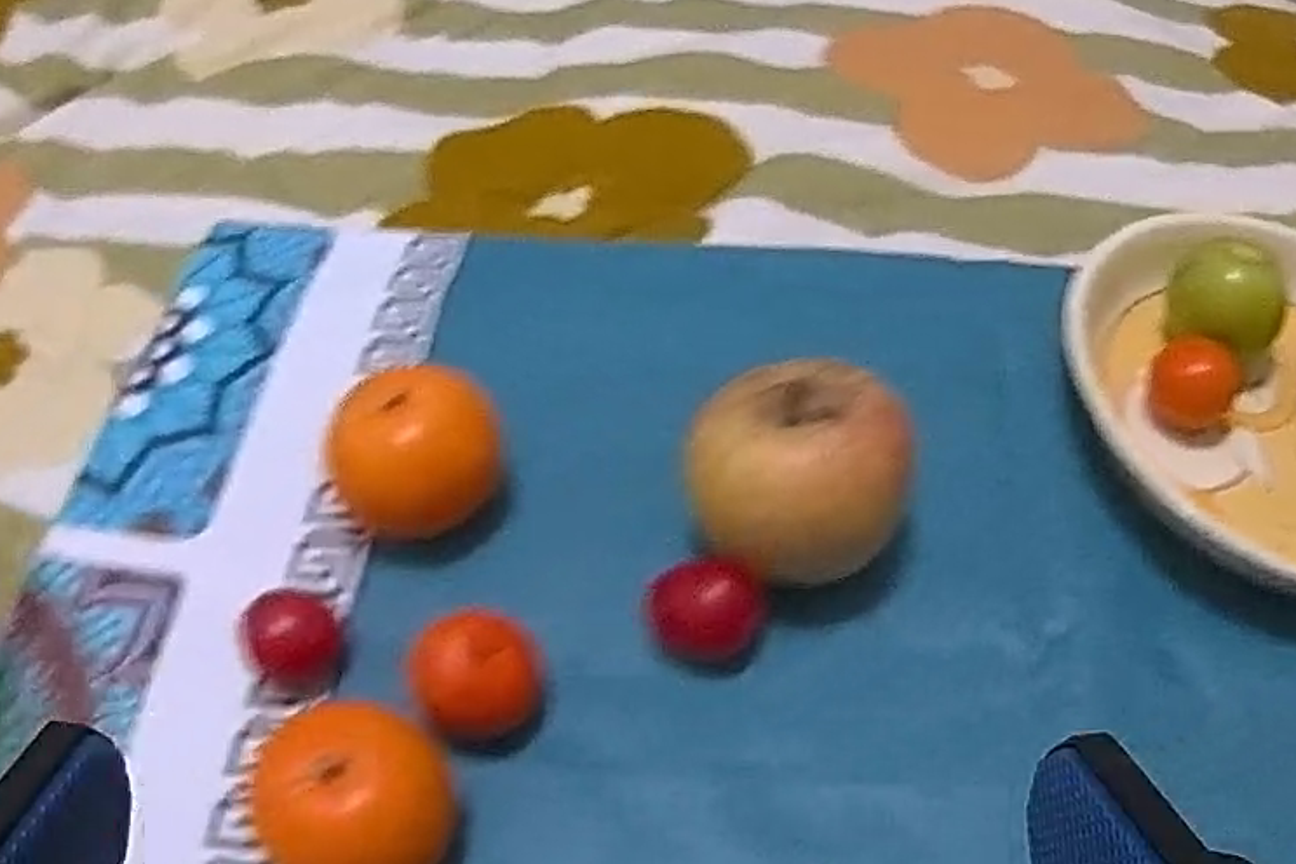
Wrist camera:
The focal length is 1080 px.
camera range to the large orange at <352, 796>:
264 mm
the apple at <798, 452> span across:
68 mm
